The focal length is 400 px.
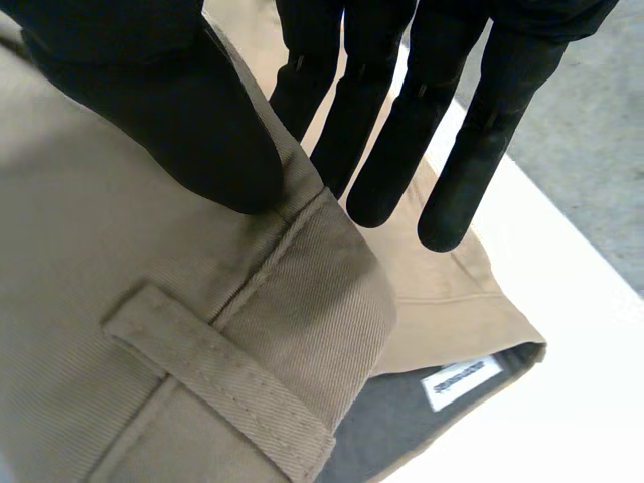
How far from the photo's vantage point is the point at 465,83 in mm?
623

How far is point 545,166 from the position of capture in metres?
0.599

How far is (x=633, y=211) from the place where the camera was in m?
0.557

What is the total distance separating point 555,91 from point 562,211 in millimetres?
179

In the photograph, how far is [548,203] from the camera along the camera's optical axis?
0.591 meters

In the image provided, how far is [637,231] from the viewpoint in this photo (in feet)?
1.844

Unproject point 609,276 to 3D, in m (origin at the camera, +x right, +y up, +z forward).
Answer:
(0.407, -0.053, 0.549)

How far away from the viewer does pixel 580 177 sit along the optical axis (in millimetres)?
579

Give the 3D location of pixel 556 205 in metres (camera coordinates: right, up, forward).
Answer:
(0.369, 0.050, 0.609)

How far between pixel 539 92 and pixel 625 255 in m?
0.271

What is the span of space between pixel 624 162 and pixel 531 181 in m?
0.116

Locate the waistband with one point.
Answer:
(302,301)

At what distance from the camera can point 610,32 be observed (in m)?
0.509

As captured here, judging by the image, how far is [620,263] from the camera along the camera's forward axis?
58.6 centimetres

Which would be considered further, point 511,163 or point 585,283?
point 511,163

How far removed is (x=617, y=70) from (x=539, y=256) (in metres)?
0.298
